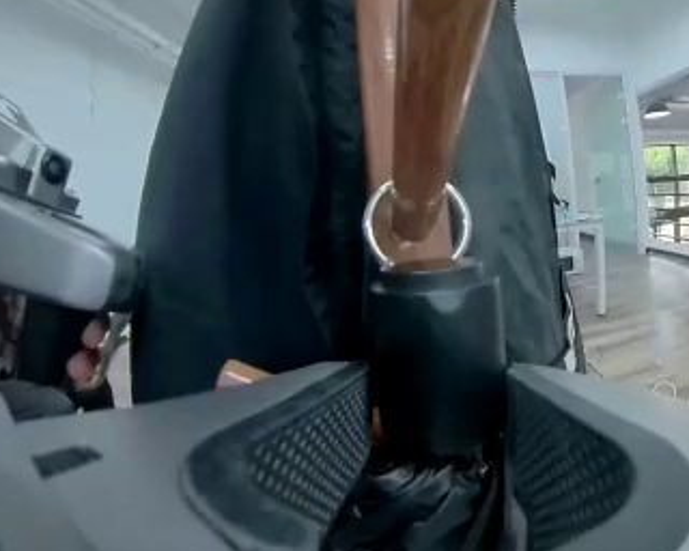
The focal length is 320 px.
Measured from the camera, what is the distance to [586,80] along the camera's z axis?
262.0 cm

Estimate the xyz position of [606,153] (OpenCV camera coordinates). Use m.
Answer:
(3.041, -1.381, 2.822)

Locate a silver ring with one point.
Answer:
(418,227)

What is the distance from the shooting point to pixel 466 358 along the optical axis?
0.090 m

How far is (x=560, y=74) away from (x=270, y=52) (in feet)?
13.056

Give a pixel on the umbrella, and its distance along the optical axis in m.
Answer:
(431, 360), 0.091 m

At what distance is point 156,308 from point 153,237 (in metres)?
0.039

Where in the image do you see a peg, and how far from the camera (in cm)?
(444,57), 5.2 cm

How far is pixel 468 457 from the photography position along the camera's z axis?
10.0 centimetres

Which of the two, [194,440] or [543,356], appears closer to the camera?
[194,440]

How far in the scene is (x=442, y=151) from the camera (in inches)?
3.00

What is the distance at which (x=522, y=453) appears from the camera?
80 millimetres

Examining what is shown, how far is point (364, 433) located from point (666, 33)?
4462 millimetres

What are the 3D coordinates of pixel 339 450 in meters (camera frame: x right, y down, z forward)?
(-0.003, 0.048, 0.090)

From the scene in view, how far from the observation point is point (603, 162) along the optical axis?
9.430ft

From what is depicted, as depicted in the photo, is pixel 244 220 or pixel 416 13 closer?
pixel 416 13

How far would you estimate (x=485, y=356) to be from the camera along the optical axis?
0.299 feet

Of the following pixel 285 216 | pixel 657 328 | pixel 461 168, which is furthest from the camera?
pixel 657 328

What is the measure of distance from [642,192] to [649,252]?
77.8cm

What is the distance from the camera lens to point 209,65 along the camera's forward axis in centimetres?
16.6
